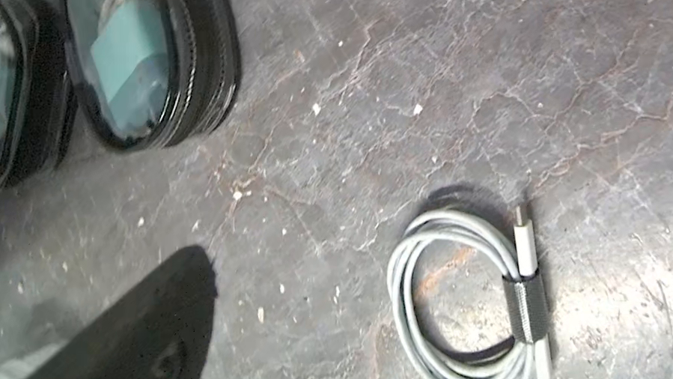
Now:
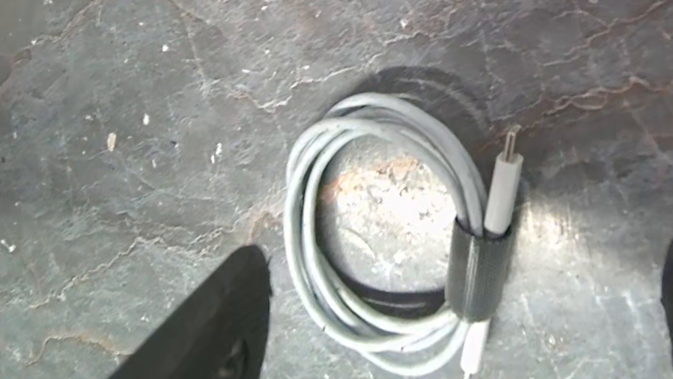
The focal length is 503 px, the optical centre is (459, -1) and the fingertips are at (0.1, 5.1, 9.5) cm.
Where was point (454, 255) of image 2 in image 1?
[509, 302]
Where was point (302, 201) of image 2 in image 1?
[403, 305]
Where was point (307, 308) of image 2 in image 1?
out of view
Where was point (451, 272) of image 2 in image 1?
[510, 315]
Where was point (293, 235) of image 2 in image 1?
[404, 334]
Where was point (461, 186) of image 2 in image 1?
[499, 253]
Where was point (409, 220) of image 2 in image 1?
[477, 292]
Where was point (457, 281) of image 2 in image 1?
[515, 319]
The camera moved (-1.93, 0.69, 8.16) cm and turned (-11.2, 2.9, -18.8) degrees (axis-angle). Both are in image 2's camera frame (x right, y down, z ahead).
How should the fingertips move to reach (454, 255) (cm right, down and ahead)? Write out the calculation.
In image 1: (509, 302)
Lens distortion: small, but non-square pixels can throw off triangulation
Depth ≈ 13.0 cm
Right of the camera ≈ -0.1 cm
Down from the camera ≈ 6.2 cm
Offset = (right, down, depth) − fingertips = (-0.1, 6.2, 13.0) − (0.1, 5.1, 9.5) = (-0.2, 1.1, 3.5) cm
Between the fingers? no
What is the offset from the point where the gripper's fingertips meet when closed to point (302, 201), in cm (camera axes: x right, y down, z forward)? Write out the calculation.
In image 1: (403, 305)
Lens distortion: small, but non-square pixels can throw off triangulation
Depth ≈ 15.3 cm
Right of the camera ≈ -4.8 cm
Down from the camera ≈ 5.7 cm
Offset = (right, down, depth) − fingertips = (-4.8, 5.7, 15.3) − (0.1, 5.1, 9.5) = (-4.9, 0.6, 5.8) cm
Between the fingers? no
